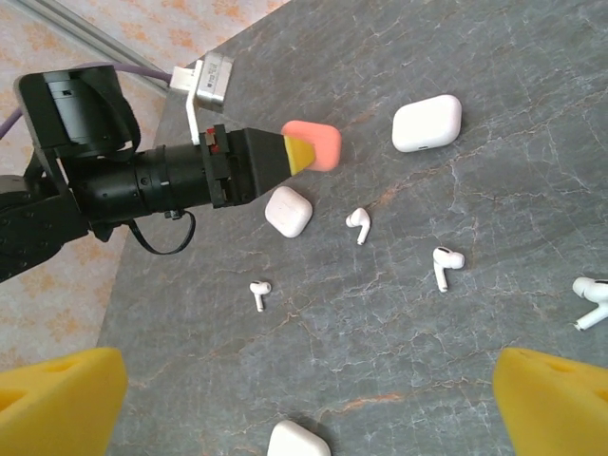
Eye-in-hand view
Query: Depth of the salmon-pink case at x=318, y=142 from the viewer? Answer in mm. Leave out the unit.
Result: 352
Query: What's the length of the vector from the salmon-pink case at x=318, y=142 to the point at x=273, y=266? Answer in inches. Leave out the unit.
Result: 5.7
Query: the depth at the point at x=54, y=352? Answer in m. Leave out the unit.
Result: 0.664
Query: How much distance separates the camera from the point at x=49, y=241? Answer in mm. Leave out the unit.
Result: 268
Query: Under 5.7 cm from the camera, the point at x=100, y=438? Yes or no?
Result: no
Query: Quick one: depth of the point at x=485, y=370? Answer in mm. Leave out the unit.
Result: 246
